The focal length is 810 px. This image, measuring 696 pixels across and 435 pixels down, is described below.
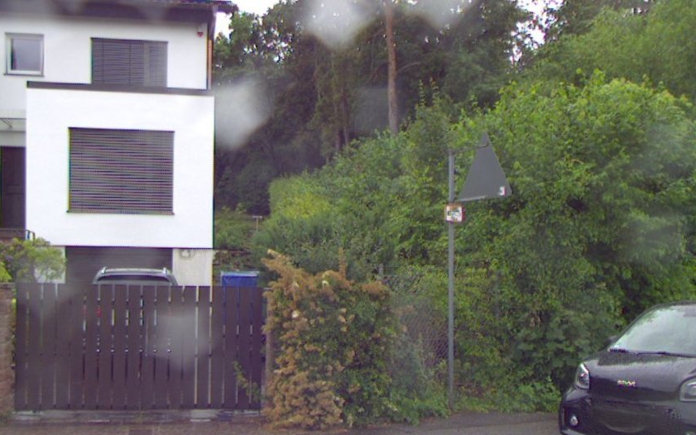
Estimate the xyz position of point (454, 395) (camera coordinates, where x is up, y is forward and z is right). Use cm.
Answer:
(-212, 1009, 130)

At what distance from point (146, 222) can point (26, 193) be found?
2631 millimetres

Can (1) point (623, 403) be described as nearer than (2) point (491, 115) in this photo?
Yes

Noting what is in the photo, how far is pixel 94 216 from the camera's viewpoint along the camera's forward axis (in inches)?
683

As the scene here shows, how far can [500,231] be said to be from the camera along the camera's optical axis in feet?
38.3

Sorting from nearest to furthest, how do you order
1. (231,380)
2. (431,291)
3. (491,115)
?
(231,380) < (431,291) < (491,115)

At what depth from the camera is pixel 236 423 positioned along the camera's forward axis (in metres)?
8.94

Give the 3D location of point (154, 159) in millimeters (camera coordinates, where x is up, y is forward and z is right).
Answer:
(1235, 17852, -4303)

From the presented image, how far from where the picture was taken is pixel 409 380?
30.9 feet

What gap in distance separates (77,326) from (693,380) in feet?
20.6

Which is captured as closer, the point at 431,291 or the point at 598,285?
the point at 431,291

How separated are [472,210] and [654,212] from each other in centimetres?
256

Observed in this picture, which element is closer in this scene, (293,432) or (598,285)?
(293,432)

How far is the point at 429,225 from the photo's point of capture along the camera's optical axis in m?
14.3

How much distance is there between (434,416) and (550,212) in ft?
11.7

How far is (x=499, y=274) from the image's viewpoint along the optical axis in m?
11.3

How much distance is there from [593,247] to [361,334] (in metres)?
5.12

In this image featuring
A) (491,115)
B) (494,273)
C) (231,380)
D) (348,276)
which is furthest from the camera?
(491,115)

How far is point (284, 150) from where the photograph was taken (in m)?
58.1

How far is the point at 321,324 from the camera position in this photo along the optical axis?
8331 millimetres

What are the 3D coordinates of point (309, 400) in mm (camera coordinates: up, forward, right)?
(-1836, 8386, -410)

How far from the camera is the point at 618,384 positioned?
760 cm

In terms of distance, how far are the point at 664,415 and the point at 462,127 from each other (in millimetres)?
8129
